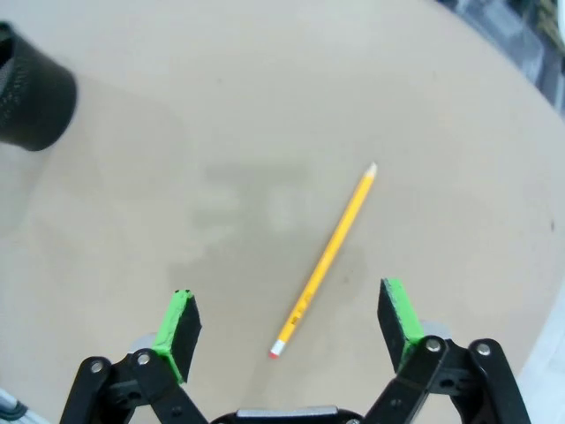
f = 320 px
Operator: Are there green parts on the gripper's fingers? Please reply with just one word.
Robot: Yes
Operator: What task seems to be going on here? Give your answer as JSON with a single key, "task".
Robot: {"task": "picking up a pencil from a table with a gripper"}
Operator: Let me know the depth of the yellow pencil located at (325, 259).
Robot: ~258 mm
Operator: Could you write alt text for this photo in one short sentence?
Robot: A yellow pencil lies on a pale tabletop between the open fingers of a black and green gripper.
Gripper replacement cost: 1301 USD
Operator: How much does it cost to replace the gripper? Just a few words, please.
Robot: 1301 USD
